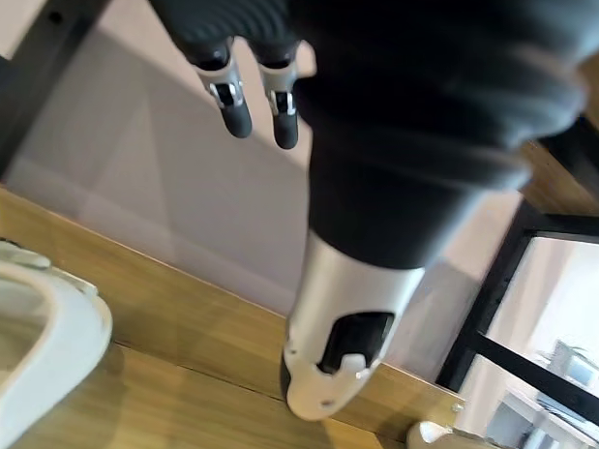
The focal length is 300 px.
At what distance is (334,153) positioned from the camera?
0.234ft

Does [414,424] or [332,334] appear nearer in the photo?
[332,334]

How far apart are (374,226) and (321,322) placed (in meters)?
0.039

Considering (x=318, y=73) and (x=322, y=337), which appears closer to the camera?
(x=318, y=73)

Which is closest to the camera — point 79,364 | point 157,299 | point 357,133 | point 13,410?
point 357,133

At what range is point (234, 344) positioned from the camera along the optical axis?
0.365 metres

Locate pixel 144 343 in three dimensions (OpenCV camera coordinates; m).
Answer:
(-0.171, 0.132, 0.334)

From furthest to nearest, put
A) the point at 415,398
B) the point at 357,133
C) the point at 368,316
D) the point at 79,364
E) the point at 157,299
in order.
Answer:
the point at 415,398
the point at 157,299
the point at 79,364
the point at 368,316
the point at 357,133

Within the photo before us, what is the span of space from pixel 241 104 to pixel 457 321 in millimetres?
719

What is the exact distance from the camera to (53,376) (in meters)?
0.180

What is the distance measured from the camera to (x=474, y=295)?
27.58 inches

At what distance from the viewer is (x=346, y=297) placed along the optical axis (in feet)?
0.291

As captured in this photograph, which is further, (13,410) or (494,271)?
(494,271)

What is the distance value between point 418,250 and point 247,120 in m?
0.153

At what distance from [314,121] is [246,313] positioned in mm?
329

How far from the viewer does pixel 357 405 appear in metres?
0.425

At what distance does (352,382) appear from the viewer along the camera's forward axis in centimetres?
11.6

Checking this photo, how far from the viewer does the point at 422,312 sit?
66.3cm

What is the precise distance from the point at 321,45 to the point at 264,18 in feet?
0.091

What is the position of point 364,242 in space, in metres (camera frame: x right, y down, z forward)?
(0.017, 0.005, 0.079)

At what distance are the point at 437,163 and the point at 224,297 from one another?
1.086 ft

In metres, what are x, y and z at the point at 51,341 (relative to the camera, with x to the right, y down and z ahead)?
(-0.149, 0.071, 0.183)

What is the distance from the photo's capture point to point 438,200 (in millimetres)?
70
